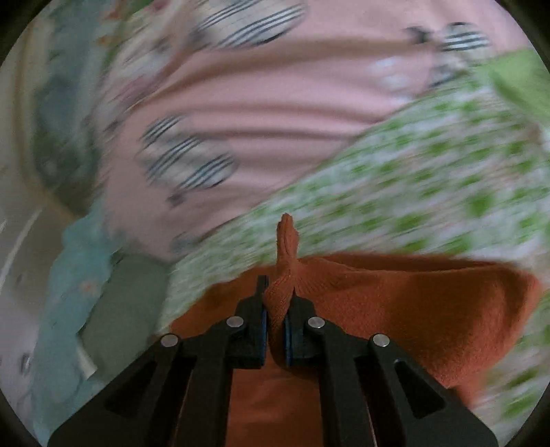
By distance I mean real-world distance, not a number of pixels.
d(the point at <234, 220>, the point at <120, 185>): 343 mm
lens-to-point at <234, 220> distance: 475 mm
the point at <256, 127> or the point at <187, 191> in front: The point at <256, 127>
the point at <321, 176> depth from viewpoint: 329 mm
